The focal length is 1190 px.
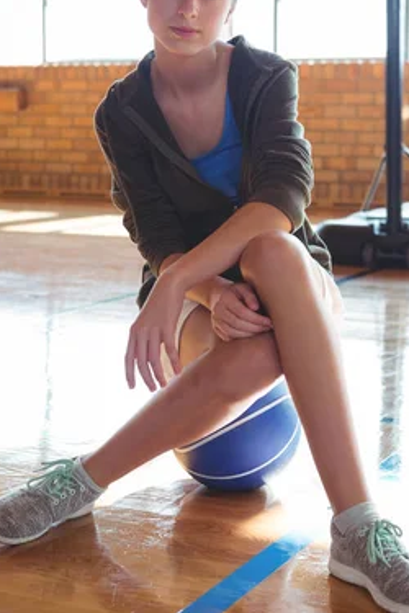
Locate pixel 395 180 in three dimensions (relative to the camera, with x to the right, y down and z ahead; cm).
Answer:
(81, -53, 502)

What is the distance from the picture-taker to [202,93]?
76.0 inches

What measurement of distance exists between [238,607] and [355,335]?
2.03 m

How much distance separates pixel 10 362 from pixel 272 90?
1472mm

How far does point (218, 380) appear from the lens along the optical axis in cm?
170

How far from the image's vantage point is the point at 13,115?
923cm

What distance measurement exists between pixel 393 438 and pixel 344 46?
647 centimetres

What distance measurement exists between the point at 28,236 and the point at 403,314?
294 centimetres

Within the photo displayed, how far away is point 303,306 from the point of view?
1.62m

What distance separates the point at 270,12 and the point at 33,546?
7.32 meters

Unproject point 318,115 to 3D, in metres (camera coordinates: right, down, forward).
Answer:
(0.79, -1.34, 8.25)

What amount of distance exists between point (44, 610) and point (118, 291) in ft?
9.46

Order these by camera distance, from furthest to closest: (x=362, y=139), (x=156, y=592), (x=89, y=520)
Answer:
1. (x=362, y=139)
2. (x=89, y=520)
3. (x=156, y=592)

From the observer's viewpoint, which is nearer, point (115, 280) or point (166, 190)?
point (166, 190)

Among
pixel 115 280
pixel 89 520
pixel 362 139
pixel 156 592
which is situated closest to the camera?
pixel 156 592

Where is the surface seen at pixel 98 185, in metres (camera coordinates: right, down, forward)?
(-0.80, -0.92, 9.03)

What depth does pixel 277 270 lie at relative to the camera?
63.8 inches

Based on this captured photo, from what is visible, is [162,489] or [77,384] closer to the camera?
[162,489]

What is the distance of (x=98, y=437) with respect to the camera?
2376 mm

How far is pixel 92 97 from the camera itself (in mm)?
8944

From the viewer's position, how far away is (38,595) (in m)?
1.57

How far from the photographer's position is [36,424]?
2487 mm

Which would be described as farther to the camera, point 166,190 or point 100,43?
point 100,43
